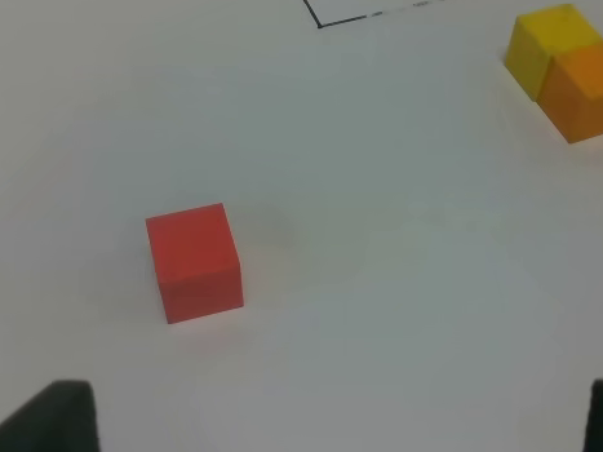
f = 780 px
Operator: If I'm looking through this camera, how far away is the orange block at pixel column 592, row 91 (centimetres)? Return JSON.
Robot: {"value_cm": 46}
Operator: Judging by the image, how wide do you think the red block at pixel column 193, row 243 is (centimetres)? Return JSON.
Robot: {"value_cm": 4}
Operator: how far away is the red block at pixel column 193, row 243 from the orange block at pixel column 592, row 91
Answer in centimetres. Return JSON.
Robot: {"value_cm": 25}
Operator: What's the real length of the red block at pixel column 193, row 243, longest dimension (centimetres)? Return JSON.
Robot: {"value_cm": 5}
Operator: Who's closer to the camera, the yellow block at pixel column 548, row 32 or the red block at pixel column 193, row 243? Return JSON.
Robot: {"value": "red block"}
